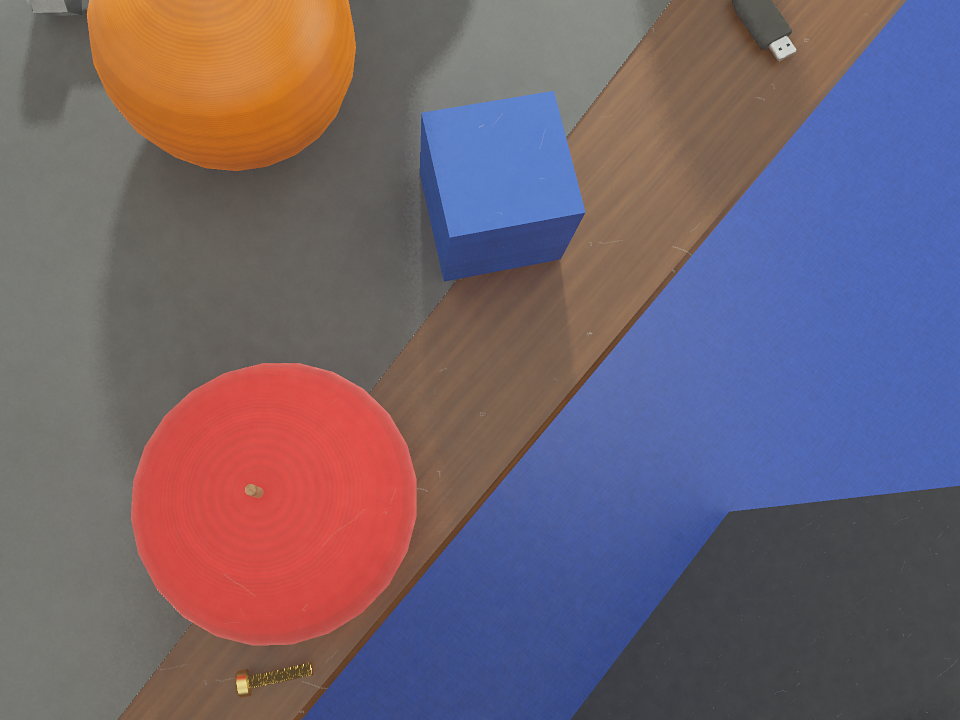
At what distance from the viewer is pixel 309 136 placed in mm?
264

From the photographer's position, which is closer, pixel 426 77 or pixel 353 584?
pixel 353 584

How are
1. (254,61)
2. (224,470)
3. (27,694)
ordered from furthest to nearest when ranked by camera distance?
(27,694), (254,61), (224,470)

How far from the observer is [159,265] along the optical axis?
0.932 ft

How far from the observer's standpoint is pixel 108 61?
240mm

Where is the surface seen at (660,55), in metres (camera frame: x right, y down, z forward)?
(0.065, -0.110, 0.316)

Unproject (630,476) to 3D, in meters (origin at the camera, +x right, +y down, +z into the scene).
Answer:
(0.202, 0.156, 1.172)

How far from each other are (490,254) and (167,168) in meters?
0.113

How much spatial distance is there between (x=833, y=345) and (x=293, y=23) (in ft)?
3.742

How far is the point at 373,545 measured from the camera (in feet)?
0.705

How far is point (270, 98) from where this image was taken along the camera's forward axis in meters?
0.241

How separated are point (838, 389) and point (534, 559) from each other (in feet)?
1.606

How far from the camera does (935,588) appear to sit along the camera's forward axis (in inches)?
23.81

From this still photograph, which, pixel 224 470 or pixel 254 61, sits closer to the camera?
pixel 224 470

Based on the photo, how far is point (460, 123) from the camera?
10.11 inches

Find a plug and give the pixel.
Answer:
(766, 26)

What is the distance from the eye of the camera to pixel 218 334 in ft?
0.921

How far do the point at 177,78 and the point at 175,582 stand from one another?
13.1 centimetres

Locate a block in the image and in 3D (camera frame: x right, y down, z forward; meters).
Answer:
(499, 184), at (0.006, -0.051, 0.254)
